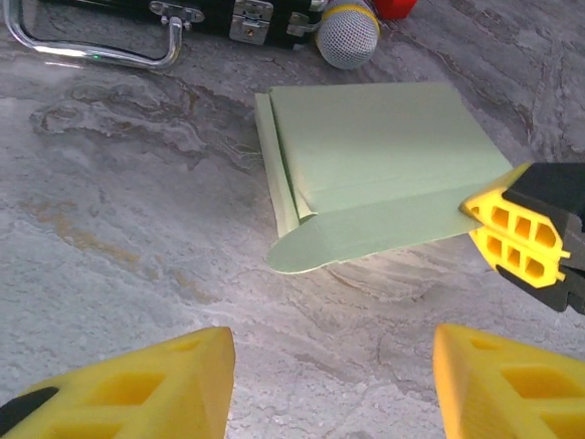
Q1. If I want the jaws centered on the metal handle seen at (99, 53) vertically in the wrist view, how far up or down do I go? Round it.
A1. 5 cm up

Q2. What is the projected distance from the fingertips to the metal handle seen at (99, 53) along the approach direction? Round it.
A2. about 21 cm

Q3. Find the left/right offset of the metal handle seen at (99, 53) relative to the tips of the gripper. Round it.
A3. 16 cm left

